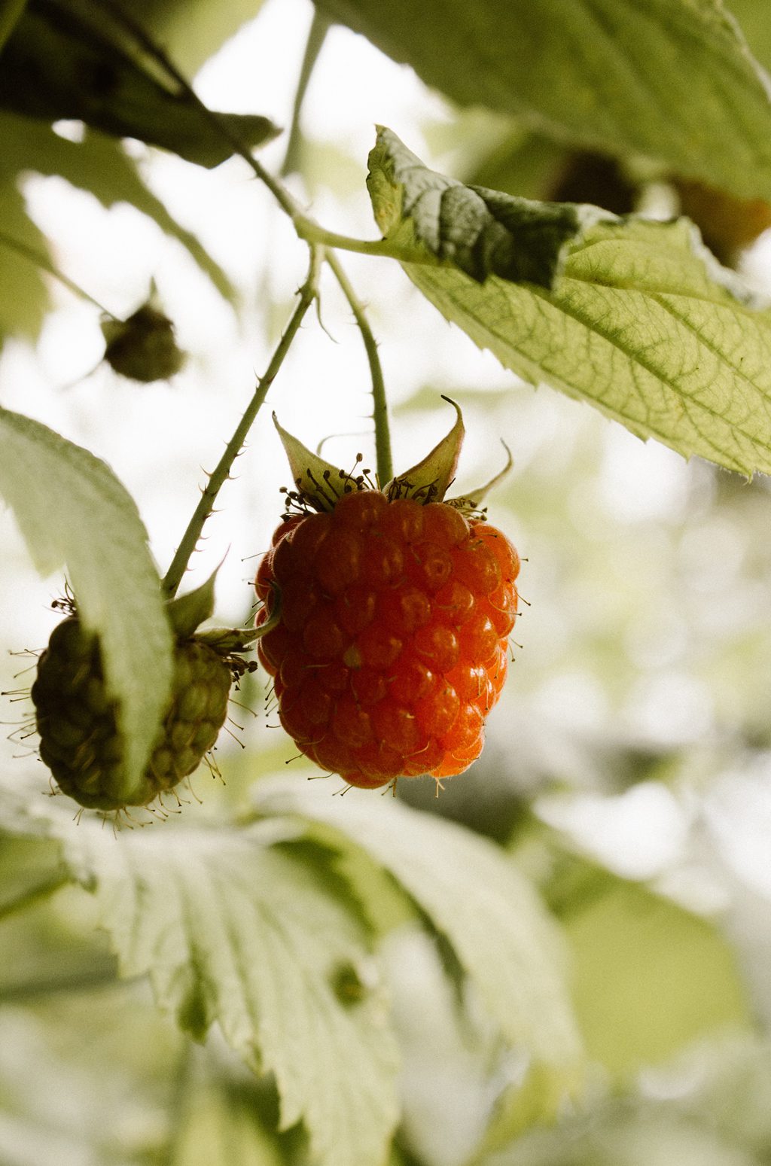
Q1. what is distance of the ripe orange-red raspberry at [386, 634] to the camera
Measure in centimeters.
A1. Approximately 12 cm.

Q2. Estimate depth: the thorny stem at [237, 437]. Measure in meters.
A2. Approximately 0.11 m.

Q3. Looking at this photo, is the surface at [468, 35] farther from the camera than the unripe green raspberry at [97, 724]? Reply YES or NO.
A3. YES.

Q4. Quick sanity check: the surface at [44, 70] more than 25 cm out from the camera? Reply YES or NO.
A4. NO.

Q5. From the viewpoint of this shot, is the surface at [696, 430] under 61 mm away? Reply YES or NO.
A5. NO.

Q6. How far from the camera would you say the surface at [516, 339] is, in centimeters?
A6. Approximately 11 cm.

